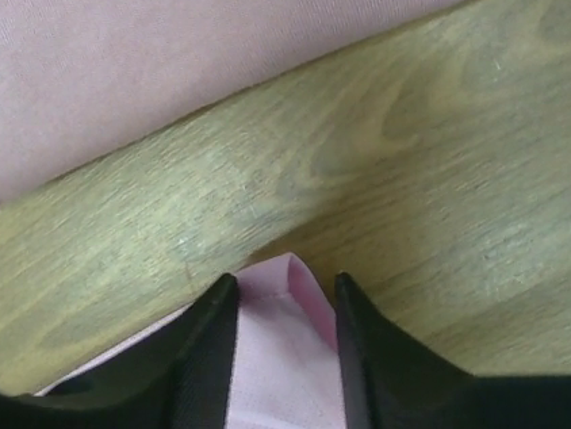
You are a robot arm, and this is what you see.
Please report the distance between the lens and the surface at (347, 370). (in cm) It's about 12.6 cm away.
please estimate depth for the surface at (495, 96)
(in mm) About 132 mm from the camera.
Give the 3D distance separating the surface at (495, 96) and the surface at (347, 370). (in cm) Around 7.7 cm, point to point.
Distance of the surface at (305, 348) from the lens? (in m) About 0.154 m from the camera.
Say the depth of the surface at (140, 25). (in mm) I'd estimate 118 mm.
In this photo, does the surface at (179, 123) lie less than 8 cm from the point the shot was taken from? no
